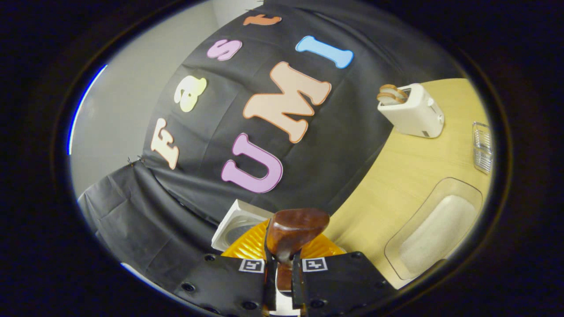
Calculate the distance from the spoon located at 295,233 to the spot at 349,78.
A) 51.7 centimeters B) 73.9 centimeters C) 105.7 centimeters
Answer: B) 73.9 centimeters
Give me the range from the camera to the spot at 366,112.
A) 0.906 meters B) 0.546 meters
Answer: B) 0.546 meters
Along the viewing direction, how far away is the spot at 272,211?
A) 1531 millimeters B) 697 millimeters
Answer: B) 697 millimeters
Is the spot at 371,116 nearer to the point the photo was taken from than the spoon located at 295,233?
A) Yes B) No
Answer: B) No
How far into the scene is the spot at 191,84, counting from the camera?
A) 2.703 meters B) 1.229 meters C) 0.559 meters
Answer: C) 0.559 meters
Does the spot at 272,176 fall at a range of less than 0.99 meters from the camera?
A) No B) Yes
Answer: B) Yes
